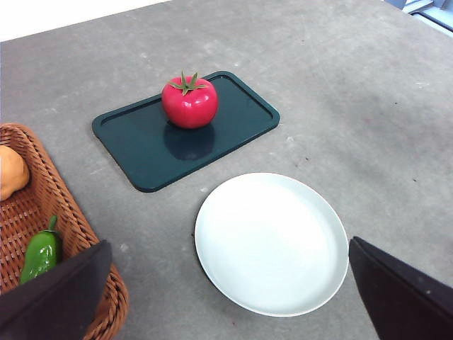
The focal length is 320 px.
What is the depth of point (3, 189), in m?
0.361
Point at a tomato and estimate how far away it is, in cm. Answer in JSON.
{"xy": [189, 97], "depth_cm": 46.7}
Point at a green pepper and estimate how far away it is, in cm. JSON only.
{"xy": [44, 249], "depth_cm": 32.3}
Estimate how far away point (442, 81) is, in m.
0.685
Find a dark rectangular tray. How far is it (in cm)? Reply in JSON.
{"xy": [156, 152], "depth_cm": 46.8}
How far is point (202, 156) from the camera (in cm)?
47.3
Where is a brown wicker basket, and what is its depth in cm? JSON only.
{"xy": [46, 197], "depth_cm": 36.1}
